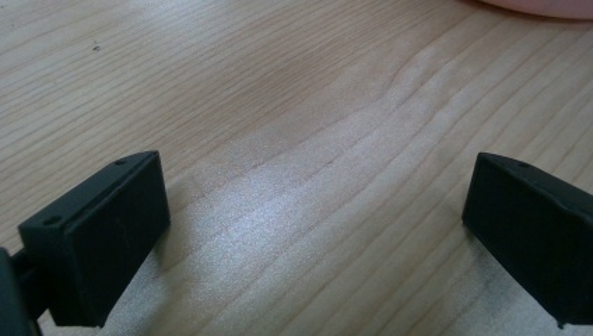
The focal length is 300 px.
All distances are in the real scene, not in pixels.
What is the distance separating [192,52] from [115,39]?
3.4 cm

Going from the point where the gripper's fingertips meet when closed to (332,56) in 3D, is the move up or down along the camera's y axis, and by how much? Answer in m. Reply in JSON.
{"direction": "up", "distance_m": 0.048}

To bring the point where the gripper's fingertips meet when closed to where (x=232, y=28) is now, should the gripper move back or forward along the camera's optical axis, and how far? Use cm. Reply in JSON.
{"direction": "forward", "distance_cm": 1.9}

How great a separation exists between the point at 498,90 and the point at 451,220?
6.1 centimetres

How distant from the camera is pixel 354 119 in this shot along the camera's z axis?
11.4 centimetres

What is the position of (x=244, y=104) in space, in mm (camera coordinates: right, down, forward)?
(-20, -24, 115)

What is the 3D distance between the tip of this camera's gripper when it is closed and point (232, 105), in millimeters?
43

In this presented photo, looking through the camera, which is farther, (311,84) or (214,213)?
(311,84)

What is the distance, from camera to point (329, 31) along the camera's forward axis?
0.131m

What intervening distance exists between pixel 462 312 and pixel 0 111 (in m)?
0.172

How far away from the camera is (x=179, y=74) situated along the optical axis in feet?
0.394

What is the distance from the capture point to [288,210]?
0.327ft

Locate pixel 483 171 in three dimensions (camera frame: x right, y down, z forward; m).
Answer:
(0.050, 0.001, 0.081)

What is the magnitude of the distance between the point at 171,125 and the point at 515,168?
10.7 centimetres

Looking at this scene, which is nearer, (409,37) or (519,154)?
(519,154)

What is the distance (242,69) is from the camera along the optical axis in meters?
0.122

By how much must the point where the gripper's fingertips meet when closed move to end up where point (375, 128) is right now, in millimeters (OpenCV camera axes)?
(19, -17, 1)

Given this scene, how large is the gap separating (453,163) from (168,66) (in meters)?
0.115

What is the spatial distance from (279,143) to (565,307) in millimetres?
86

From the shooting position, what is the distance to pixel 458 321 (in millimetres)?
87

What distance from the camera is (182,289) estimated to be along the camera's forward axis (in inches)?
3.53

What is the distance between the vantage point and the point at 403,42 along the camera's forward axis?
5.09 inches

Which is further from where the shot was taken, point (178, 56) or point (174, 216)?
point (178, 56)

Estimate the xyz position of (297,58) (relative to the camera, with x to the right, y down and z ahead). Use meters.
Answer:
(0.000, -0.045, 0.125)

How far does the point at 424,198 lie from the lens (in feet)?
0.335
